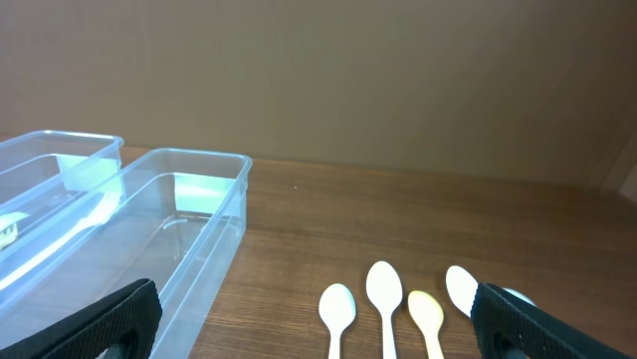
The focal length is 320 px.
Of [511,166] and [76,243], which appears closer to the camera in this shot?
[76,243]

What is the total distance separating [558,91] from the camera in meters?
0.54

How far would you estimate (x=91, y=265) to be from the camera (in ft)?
1.12

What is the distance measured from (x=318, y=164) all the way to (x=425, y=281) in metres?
0.33

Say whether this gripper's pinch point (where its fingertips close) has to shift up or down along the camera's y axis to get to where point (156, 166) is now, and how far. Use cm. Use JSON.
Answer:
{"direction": "up", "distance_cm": 5.0}

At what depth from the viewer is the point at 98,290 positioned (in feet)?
1.05

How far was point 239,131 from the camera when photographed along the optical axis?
623 mm

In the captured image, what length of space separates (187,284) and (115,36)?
51.7 cm

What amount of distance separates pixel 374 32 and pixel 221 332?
474 mm

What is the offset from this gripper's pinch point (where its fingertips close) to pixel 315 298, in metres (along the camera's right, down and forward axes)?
(0.000, 0.088, 0.235)

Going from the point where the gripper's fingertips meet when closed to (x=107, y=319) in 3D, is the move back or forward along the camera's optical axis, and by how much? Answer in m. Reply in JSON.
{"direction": "back", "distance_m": 0.023}

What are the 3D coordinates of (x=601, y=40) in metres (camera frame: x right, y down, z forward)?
(0.445, -0.214, 0.498)

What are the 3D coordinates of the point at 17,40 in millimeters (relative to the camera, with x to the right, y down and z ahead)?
(-533, -246, 573)

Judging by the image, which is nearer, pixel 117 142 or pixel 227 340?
pixel 227 340

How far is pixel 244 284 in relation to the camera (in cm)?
34.0

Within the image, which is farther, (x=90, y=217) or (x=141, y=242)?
(x=141, y=242)

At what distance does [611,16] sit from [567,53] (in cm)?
6.7

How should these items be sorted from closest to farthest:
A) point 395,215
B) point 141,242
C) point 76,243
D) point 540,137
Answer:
point 76,243 → point 141,242 → point 395,215 → point 540,137

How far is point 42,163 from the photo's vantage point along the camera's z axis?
0.43 meters

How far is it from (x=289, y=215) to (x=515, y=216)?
352 millimetres

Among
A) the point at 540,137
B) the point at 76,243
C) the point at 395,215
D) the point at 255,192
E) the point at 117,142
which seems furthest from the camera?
the point at 540,137

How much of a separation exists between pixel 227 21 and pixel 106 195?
34.5 cm

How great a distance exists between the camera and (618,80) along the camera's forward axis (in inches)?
20.59

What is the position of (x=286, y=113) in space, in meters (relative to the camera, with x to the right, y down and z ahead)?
(-0.054, -0.120, 0.597)

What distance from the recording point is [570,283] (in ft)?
1.23

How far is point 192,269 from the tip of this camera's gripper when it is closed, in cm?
18.3

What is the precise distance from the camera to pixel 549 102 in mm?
548
